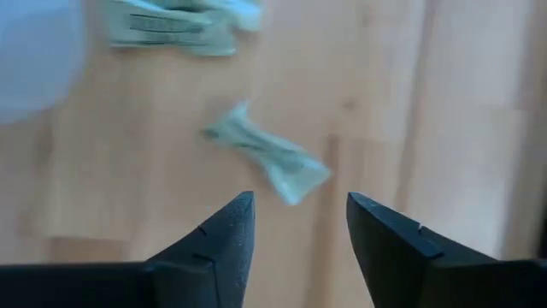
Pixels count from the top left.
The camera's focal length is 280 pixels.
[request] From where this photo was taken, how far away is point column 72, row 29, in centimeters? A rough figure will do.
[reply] Roughly 13 centimeters.
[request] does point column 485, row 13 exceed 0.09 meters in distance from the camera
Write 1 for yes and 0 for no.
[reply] 1
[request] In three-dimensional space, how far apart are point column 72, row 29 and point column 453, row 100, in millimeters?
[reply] 201 millimeters or so.
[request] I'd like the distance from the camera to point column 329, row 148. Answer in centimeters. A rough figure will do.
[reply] I'd say 15 centimeters.
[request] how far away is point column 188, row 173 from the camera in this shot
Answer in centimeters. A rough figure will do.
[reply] It's about 14 centimeters away.
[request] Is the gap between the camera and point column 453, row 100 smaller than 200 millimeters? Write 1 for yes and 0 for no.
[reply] 1
